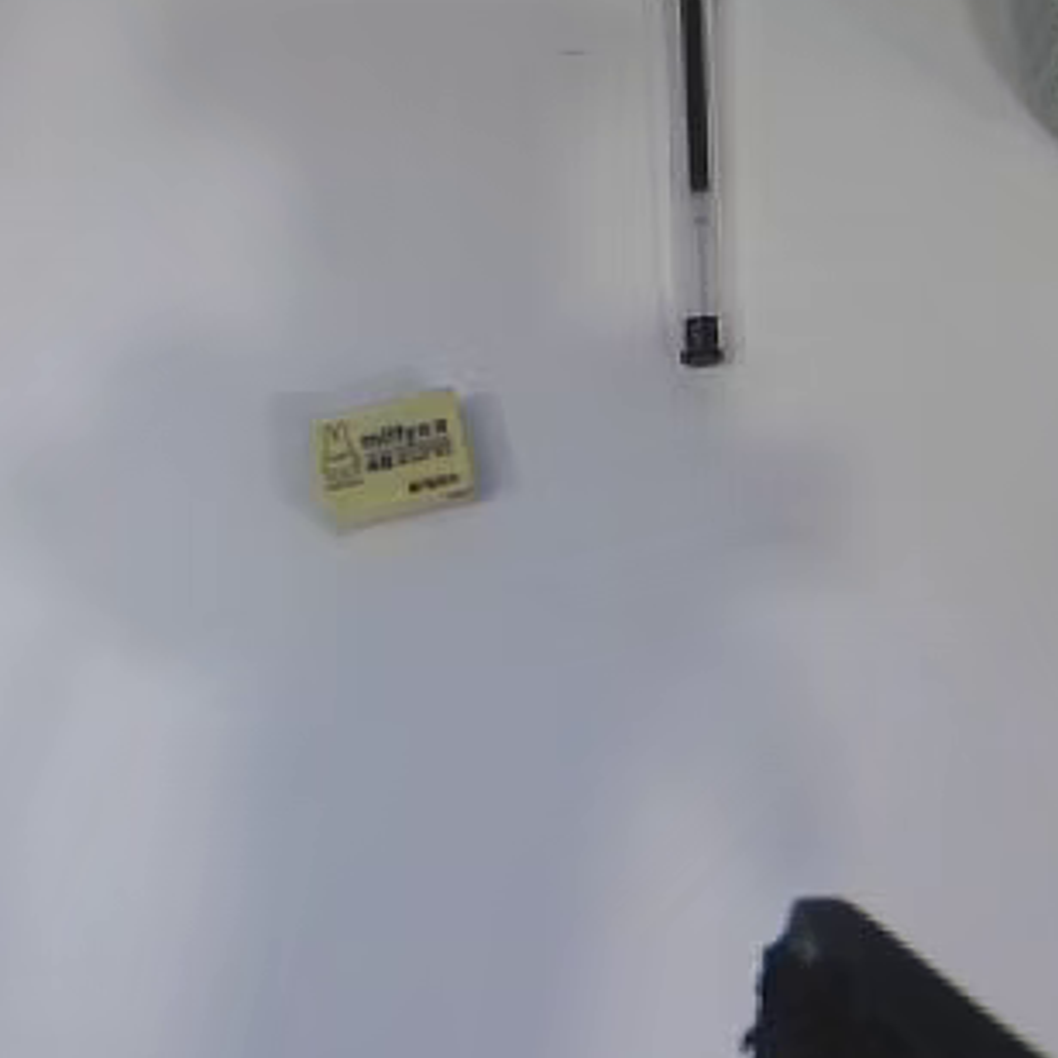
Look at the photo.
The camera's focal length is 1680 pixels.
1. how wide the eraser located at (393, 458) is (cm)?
I'd say 2.2 centimetres.
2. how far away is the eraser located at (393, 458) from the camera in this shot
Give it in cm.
Roughly 33.8 centimetres.
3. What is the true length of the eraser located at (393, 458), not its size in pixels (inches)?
It's 1.2 inches long.
